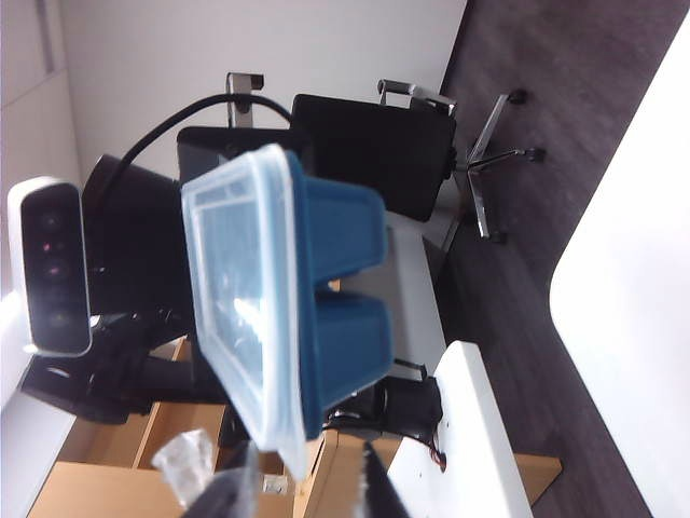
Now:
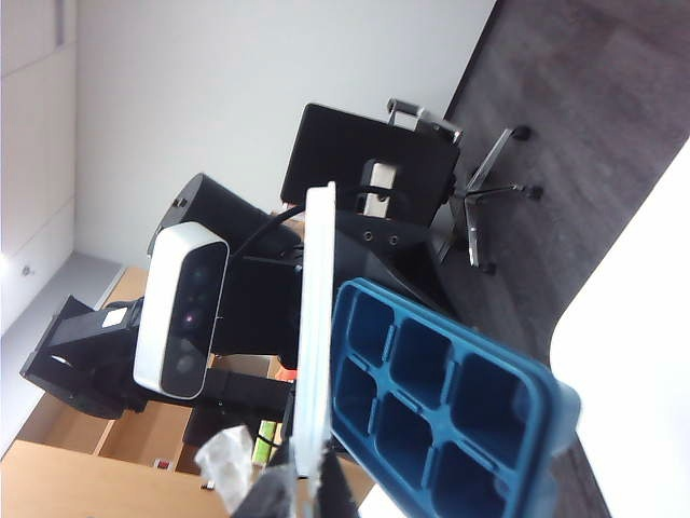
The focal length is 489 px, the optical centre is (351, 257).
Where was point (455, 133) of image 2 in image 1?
[449, 105]
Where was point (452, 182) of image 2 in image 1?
[452, 156]
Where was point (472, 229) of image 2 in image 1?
[479, 200]
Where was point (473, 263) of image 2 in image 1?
[484, 235]
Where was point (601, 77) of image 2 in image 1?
[591, 27]
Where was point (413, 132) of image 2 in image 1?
[406, 109]
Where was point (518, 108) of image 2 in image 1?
[511, 72]
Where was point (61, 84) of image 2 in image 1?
[57, 110]
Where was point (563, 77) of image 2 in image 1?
[553, 33]
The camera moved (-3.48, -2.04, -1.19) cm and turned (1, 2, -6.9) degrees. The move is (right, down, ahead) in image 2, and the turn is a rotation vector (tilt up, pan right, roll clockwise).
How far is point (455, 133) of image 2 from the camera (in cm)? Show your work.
Match in image 1: (449, 105)
Lens distortion: small
Without the rotation = (449, 105) rotated by (-1, -2, 6.9) degrees = (448, 127)
Parallax in x = 448 - 455 = -7 px, too small to triangulate
Depth by eye ≈ 227.6 cm
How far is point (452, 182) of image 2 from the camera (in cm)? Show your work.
Match in image 1: (452, 156)
Lens distortion: small
Without the rotation = (452, 156) rotated by (-1, -2, 6.9) degrees = (445, 177)
Parallax in x = 445 - 452 = -7 px, too small to triangulate
Depth by eye ≈ 222.5 cm
